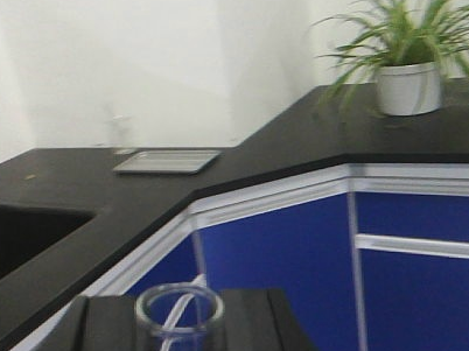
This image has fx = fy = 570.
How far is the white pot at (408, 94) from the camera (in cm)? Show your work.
Real size ≈ 12.5 cm
Endpoints: (406, 65), (411, 114)
Size in pixels = √((411 − 406)² + (114 − 65)²) = 49 px
Depth = focal length × real size / size in pixels = 570 × 12.5 / 49 = 145.4 cm
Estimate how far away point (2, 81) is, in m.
1.71
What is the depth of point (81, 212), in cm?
120.0
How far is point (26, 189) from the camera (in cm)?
140.4
